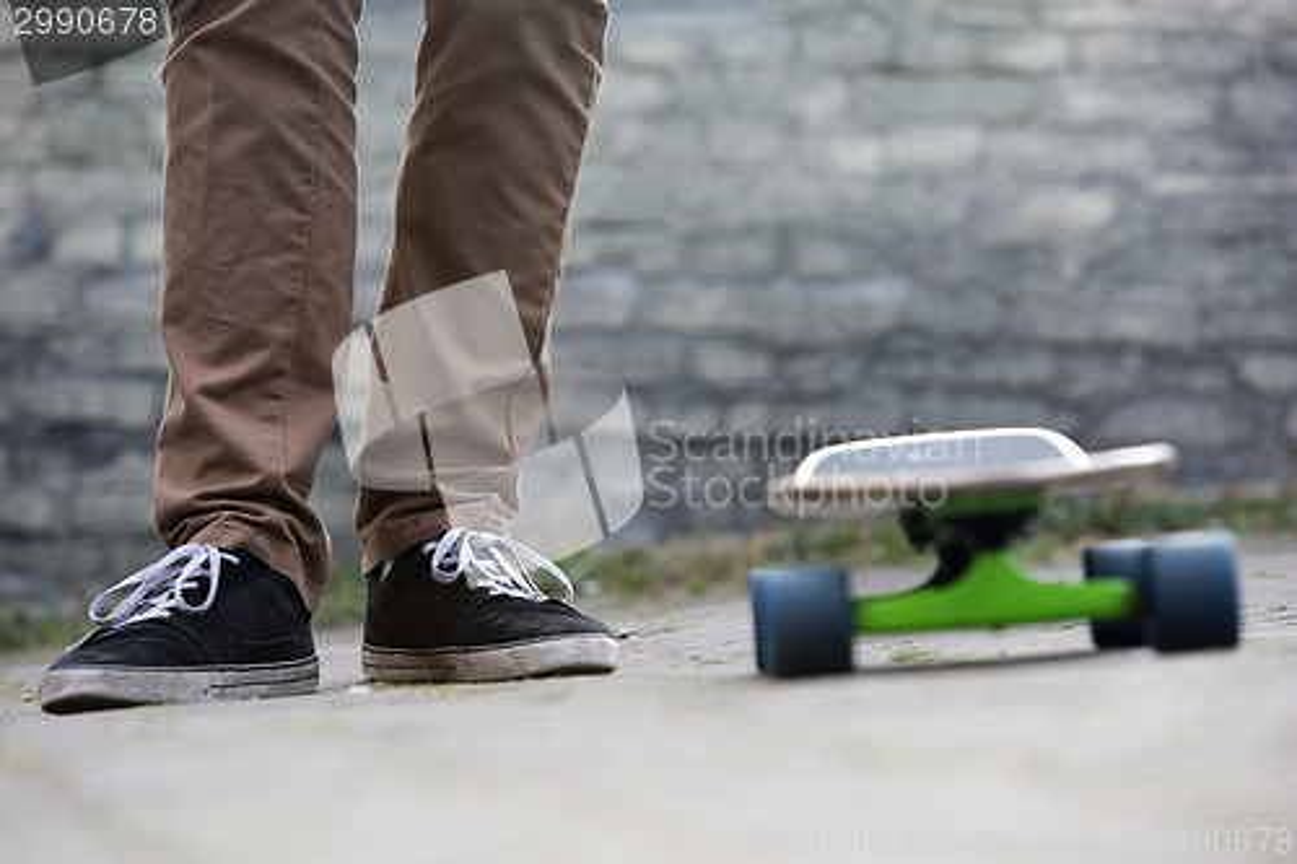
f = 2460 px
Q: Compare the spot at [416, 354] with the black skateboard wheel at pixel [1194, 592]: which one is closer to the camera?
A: black skateboard wheel at pixel [1194, 592]
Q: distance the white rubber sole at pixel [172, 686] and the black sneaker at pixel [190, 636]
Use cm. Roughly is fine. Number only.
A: 4
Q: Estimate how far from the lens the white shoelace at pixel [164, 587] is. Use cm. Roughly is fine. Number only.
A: 165
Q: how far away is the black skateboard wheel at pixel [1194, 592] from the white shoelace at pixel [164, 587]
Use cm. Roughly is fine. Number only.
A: 68
